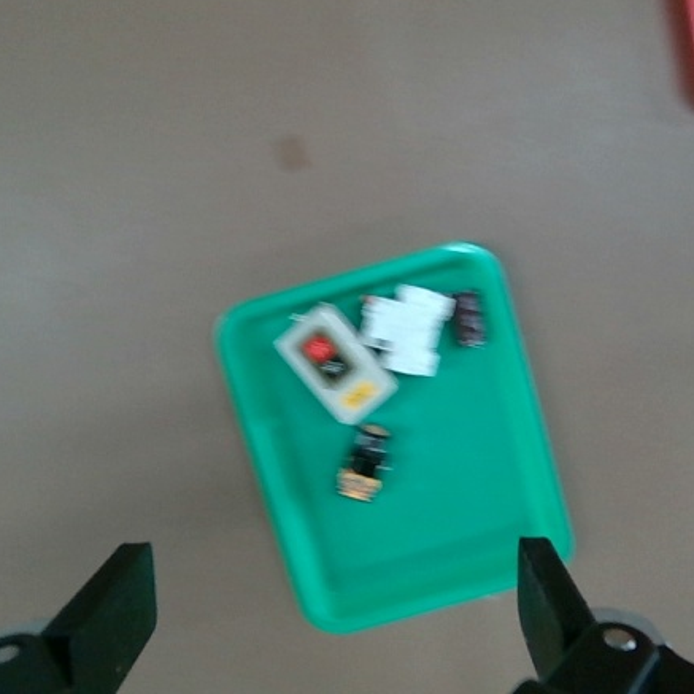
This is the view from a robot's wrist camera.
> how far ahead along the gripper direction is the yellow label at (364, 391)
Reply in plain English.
The along-axis distance from the fingertips to the yellow label at (364, 391) works out to 0.373 meters.
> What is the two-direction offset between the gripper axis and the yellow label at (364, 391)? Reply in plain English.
Aligning the claw with the yellow label at (364, 391) in the gripper's own frame takes 0.002 meters to the left and 0.033 meters down.
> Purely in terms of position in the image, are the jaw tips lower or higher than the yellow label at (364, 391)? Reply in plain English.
The jaw tips are lower in the image.
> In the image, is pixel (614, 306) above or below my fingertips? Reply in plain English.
Pixel (614, 306) appears above the fingertips in the image.
